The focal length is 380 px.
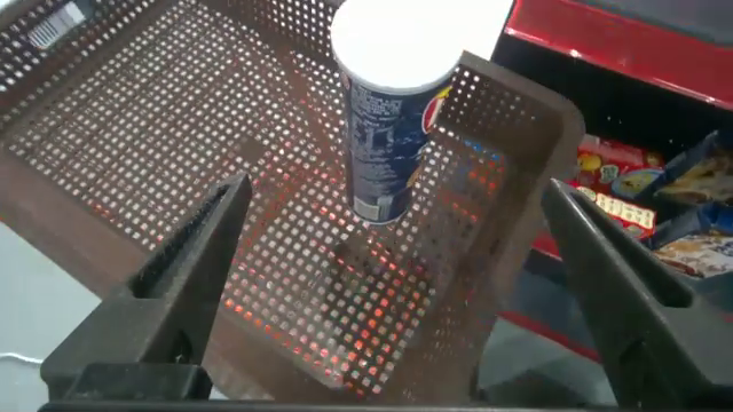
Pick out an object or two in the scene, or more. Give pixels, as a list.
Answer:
- can (384, 126)

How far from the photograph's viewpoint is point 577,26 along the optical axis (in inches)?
13.36
